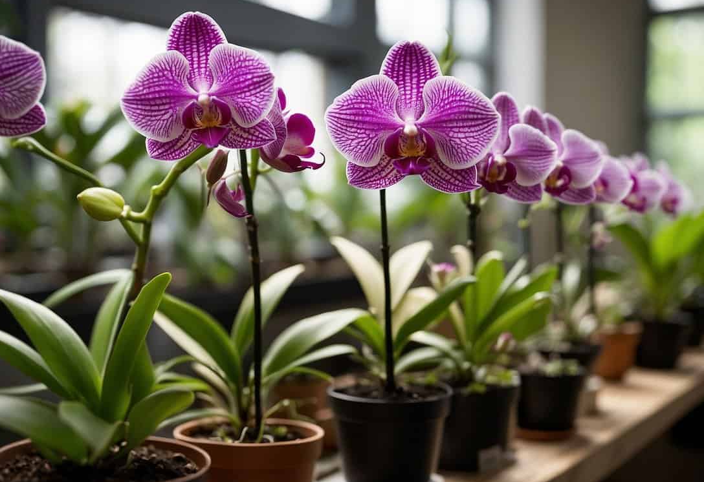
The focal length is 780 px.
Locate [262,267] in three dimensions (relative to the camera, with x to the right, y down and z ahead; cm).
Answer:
(-27, 8, 233)

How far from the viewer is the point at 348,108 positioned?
79 cm

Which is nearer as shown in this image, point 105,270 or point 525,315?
point 525,315

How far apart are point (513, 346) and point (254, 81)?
2.07 feet

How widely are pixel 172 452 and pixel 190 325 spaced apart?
0.17m

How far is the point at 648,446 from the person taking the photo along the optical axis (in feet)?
8.60

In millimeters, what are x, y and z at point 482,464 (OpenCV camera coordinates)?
(190, 325, 1138)

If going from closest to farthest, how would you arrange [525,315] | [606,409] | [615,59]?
[525,315] → [606,409] → [615,59]

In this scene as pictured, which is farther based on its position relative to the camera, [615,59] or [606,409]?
[615,59]

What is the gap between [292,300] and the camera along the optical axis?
223 centimetres

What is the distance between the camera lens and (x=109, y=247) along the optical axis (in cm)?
237

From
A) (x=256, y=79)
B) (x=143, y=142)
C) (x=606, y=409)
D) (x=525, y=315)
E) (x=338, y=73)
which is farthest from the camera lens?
(x=338, y=73)

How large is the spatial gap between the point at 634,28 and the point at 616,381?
2.98 metres

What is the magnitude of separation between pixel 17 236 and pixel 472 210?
1382mm

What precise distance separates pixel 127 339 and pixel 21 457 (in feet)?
0.54

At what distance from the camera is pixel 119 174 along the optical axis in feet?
7.06

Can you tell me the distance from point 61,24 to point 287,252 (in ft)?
3.08

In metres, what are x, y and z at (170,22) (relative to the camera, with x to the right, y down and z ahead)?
(-0.52, -0.63, 2.23)

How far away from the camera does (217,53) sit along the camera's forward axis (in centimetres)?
72

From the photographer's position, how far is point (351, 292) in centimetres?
251

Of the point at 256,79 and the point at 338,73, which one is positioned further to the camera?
the point at 338,73

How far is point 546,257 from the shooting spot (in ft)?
12.7

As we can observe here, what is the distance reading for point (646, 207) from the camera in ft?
4.22
